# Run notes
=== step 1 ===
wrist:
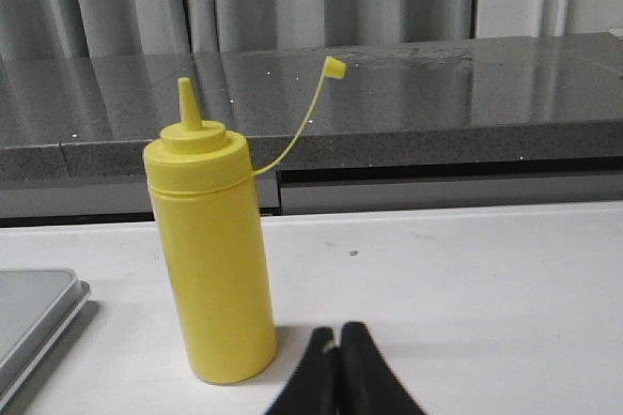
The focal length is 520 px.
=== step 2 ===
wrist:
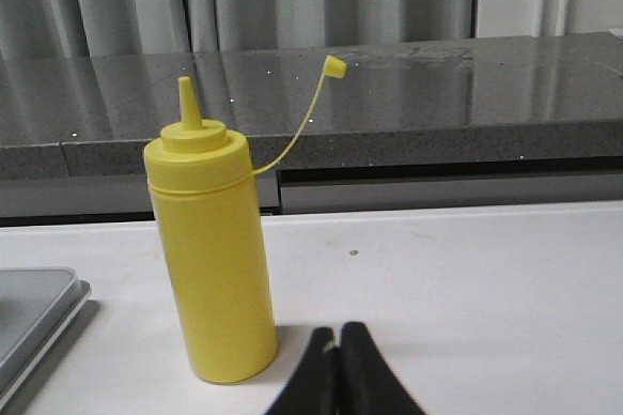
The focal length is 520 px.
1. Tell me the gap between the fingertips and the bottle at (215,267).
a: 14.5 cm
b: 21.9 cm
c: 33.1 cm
b
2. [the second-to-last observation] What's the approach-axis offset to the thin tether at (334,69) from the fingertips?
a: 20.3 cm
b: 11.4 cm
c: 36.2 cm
a
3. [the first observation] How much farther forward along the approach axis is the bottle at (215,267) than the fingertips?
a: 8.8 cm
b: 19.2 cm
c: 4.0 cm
b
